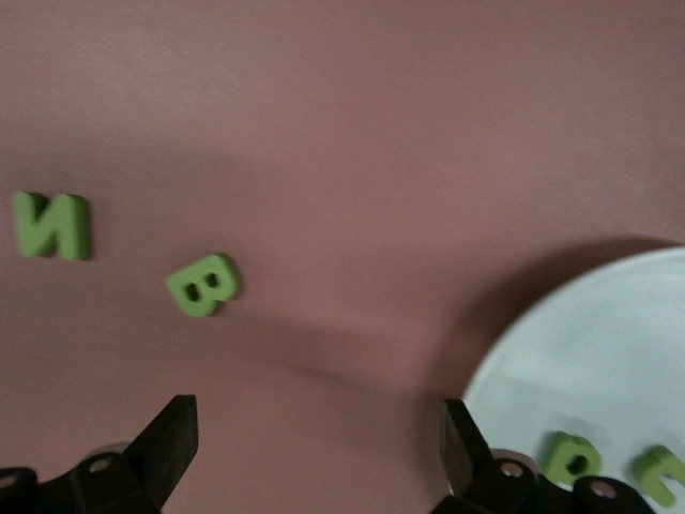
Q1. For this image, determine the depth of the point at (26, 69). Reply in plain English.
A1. Roughly 190 mm.

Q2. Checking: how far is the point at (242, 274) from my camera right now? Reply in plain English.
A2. It's roughly 204 mm from the lens.

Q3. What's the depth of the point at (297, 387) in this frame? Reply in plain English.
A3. Its depth is about 215 mm.

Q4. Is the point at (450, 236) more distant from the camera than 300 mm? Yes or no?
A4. No.

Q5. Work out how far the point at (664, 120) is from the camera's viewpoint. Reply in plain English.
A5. It's roughly 180 mm from the lens.

